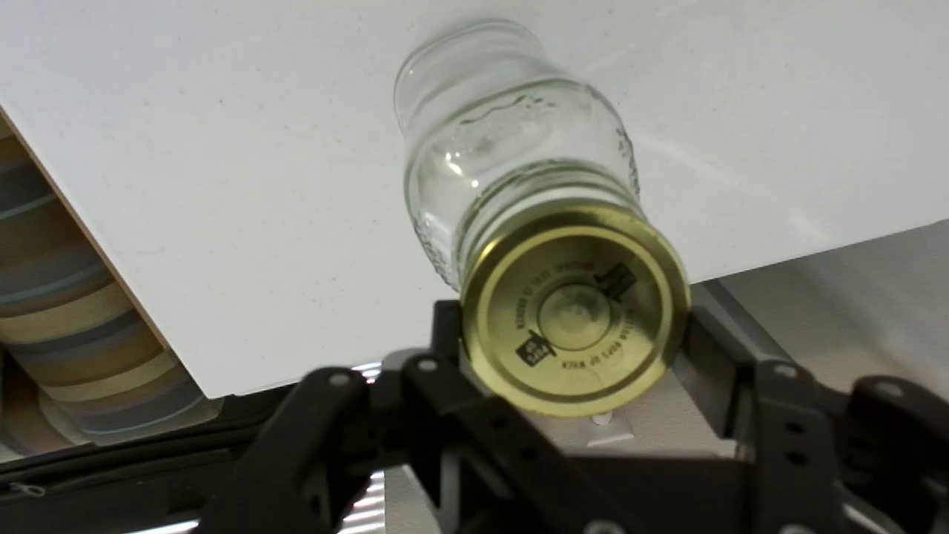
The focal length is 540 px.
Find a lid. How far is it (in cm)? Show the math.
Pixel: (586, 371)
Endpoints: (462, 307), (689, 307)
Span in pixels = 689 - 462 = 227 px
Physical span: about 6.3 cm
Depth = focal length * physical span / span in pixels = 540 * 6.3 / 227 = 15.0 cm
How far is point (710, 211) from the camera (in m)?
0.376
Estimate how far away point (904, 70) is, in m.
0.339
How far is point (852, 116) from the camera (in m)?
0.351
